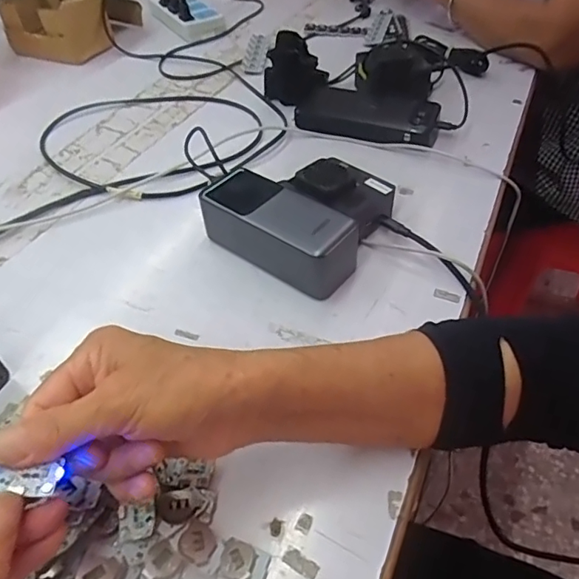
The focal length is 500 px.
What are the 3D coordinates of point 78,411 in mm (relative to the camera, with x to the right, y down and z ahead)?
(-90, 52, 229)

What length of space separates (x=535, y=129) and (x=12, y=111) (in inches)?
29.55

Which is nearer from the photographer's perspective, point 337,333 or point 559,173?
point 337,333

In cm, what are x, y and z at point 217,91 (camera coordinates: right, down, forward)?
(-9.3, -26.0, 64.8)

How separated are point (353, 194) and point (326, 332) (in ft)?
0.40

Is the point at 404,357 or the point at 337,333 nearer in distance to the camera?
the point at 404,357

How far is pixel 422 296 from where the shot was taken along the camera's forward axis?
39.2 cm

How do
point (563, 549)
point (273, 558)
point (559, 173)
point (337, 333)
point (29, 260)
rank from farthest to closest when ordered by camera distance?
point (563, 549) > point (559, 173) > point (29, 260) > point (337, 333) > point (273, 558)

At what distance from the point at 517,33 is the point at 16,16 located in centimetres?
73.8

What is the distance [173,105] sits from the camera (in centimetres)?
62.7

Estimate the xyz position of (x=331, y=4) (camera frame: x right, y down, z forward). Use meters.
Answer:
(0.077, -0.518, 0.874)

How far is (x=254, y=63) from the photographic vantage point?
68.7 cm

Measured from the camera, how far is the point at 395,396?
10.76 inches

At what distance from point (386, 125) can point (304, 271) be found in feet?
0.76

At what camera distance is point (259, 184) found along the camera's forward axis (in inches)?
16.57

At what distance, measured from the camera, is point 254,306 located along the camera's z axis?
1.288ft

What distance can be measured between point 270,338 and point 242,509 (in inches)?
4.70

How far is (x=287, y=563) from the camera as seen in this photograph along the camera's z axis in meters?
0.28

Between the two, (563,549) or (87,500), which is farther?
(563,549)

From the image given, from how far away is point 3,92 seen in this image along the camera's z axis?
67.2 cm

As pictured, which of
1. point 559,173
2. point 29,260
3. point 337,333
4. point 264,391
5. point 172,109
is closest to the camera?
point 264,391

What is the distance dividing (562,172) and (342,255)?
1.827ft

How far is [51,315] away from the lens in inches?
15.83
